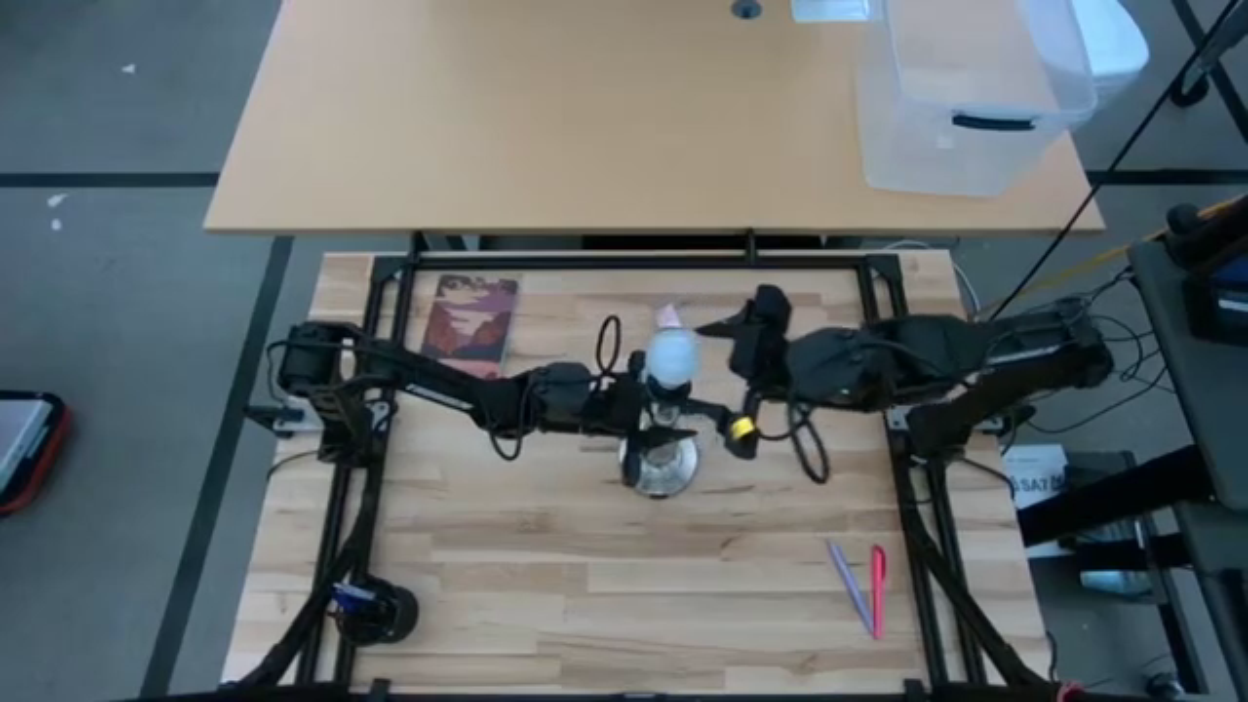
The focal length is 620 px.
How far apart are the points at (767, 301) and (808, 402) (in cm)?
11.6
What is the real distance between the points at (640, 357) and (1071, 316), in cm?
48.7
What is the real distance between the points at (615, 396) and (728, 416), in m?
0.201
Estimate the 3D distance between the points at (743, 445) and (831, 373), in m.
0.131
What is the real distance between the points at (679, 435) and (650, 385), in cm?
7.9
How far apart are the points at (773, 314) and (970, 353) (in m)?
0.187
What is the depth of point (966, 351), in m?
0.568
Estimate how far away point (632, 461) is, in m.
0.796
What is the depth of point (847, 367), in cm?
52.2
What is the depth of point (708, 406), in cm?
66.1
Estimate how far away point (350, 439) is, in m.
0.891
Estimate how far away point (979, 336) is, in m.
0.586
